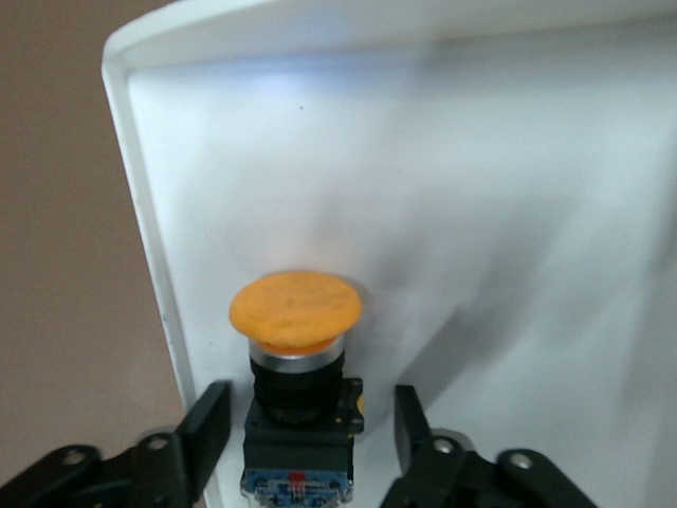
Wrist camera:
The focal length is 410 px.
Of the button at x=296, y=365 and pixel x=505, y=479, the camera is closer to pixel x=505, y=479.
